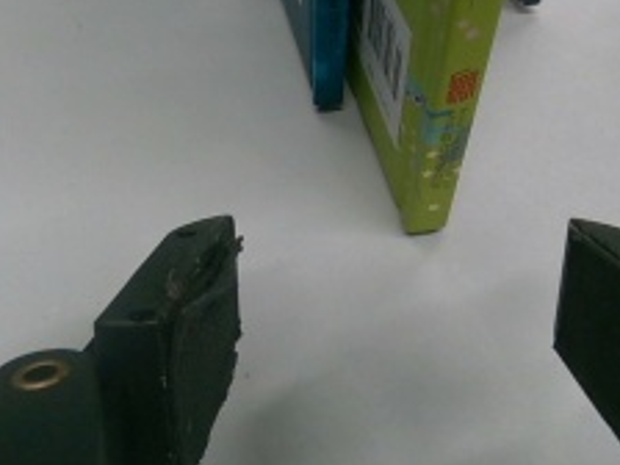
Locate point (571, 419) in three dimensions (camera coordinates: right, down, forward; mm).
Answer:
(70, 50, 158)

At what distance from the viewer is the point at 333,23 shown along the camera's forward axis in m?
0.207

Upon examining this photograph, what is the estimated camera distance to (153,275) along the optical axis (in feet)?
0.276

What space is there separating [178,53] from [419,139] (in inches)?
4.82

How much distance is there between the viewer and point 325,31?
0.209 m

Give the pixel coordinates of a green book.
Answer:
[424, 62]

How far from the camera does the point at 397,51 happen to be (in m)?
0.176

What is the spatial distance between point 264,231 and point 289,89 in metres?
0.074

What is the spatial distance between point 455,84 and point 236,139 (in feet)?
0.288

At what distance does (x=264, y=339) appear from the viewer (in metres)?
0.159

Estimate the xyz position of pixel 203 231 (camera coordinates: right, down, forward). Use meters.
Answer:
(-0.017, 0.000, 0.098)

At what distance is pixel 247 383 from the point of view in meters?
0.150

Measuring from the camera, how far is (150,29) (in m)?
0.255

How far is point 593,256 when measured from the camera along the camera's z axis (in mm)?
95
